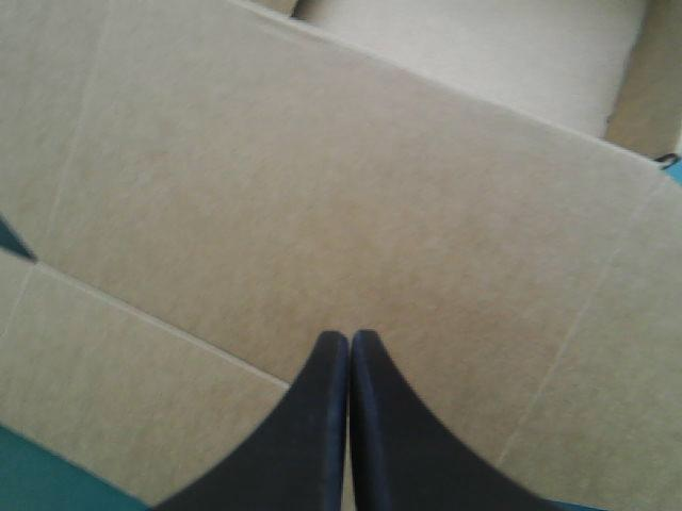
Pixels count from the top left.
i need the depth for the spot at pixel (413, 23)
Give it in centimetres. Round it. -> 36 centimetres from the camera.
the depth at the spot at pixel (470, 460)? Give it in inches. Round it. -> Approximately 3 inches.
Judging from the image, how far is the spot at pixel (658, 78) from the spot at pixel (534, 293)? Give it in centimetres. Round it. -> It's about 19 centimetres.
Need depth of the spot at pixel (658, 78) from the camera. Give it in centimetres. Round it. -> Approximately 29 centimetres.
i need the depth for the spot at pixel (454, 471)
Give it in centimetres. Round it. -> The camera is 7 centimetres from the spot at pixel (454, 471).
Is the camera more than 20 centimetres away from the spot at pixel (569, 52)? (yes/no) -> yes
